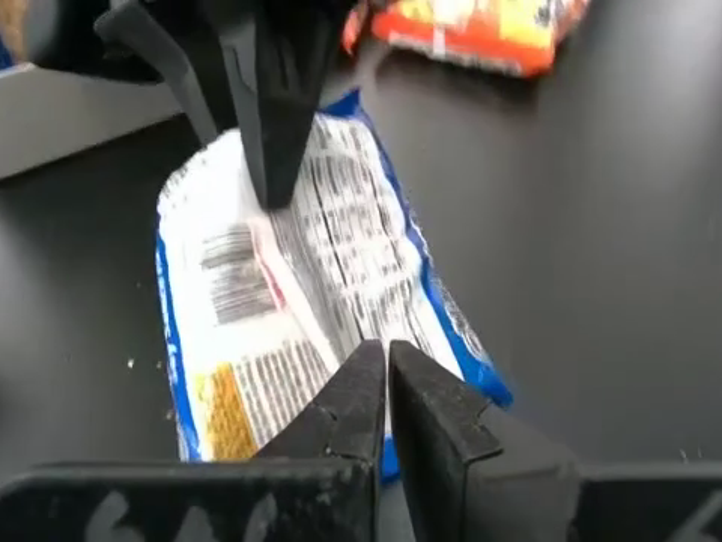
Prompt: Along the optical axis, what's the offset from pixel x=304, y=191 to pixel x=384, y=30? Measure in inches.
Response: ~6.4 inches

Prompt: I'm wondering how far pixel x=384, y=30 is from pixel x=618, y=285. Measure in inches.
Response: ~9.0 inches

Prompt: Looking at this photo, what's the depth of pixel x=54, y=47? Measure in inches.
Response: ~7.0 inches

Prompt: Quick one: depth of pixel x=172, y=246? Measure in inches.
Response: ~6.1 inches

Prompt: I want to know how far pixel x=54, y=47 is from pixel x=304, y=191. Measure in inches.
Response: ~4.4 inches

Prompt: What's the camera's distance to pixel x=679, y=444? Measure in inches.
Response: ~6.6 inches

